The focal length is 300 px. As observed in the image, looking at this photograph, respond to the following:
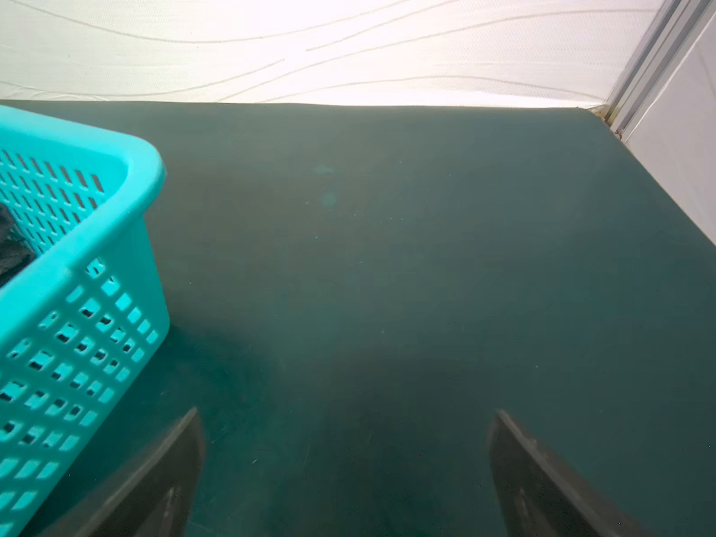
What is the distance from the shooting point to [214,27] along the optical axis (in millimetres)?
345

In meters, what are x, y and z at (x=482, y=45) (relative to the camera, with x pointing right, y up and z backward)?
(0.134, 0.228, -0.341)

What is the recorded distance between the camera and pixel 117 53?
36.3cm

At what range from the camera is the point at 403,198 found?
0.899 feet

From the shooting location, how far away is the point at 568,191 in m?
0.288

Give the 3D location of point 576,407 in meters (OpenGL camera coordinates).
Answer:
(0.117, -0.070, -0.175)

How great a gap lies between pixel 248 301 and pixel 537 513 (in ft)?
0.580

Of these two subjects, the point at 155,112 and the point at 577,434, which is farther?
the point at 155,112

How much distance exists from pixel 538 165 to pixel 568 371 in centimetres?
20.2

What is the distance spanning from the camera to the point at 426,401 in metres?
0.171

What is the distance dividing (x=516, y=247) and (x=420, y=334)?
0.360 feet

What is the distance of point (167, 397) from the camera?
163 millimetres

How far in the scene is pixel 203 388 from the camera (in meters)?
0.167

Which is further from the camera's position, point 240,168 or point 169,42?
point 169,42

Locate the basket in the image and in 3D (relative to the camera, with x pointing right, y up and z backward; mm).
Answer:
[40,371], at (-128, -39, -110)

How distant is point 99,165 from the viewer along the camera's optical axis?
5.59 inches

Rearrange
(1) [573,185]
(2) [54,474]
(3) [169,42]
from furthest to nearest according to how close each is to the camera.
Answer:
(3) [169,42]
(1) [573,185]
(2) [54,474]

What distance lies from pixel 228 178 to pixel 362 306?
0.185 meters
